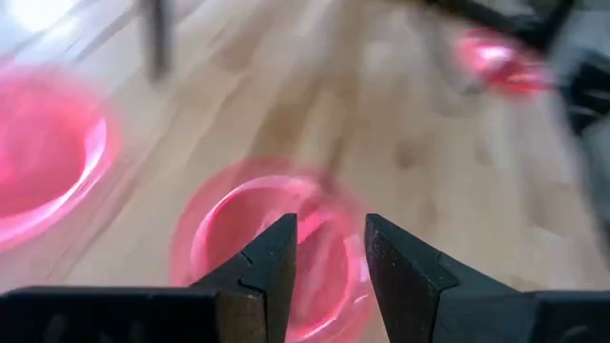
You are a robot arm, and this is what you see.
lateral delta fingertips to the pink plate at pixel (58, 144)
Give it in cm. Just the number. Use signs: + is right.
-20.9
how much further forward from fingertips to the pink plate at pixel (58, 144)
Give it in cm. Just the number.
14.0
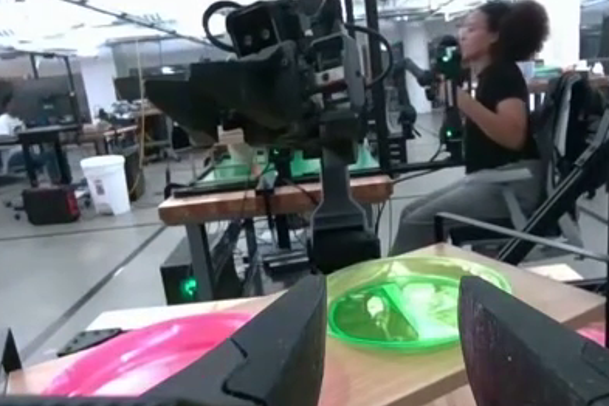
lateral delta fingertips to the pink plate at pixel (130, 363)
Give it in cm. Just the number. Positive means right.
-15.6
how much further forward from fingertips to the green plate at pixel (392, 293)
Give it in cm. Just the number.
26.6
